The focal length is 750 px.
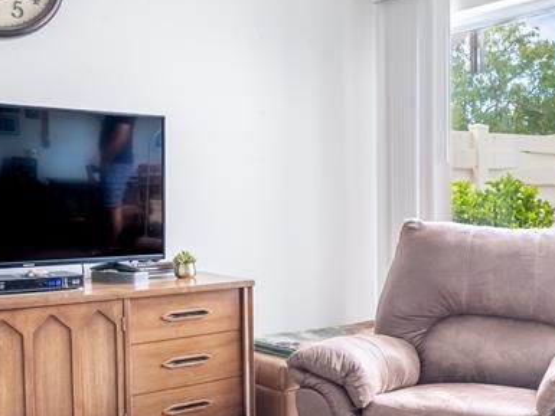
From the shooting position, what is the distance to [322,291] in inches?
151

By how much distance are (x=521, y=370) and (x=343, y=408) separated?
0.67 metres

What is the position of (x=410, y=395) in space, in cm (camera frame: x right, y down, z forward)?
(42, 59, 231)

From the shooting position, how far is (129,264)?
3068mm

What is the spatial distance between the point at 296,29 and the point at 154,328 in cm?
170

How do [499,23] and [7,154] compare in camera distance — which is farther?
[499,23]

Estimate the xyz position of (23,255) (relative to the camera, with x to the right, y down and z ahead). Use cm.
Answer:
(-85, 17, 281)

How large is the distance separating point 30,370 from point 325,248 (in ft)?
5.46

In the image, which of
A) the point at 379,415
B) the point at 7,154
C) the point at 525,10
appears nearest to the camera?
the point at 379,415

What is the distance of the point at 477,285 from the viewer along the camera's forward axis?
2.67 metres

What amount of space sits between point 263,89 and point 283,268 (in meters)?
0.86

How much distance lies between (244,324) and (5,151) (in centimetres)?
102

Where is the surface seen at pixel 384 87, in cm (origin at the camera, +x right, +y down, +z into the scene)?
(57, -63, 389)

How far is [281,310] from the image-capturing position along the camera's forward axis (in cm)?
370

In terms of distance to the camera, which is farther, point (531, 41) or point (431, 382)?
point (531, 41)

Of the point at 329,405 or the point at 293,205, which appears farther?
the point at 293,205

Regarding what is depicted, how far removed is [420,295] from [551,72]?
48.6 inches

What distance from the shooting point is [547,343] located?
97.5 inches

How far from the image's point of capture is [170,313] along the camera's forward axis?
279 cm

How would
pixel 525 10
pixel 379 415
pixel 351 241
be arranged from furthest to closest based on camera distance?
pixel 351 241
pixel 525 10
pixel 379 415

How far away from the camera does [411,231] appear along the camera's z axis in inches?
113

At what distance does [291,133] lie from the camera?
12.2ft

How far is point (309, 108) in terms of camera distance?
12.4 ft
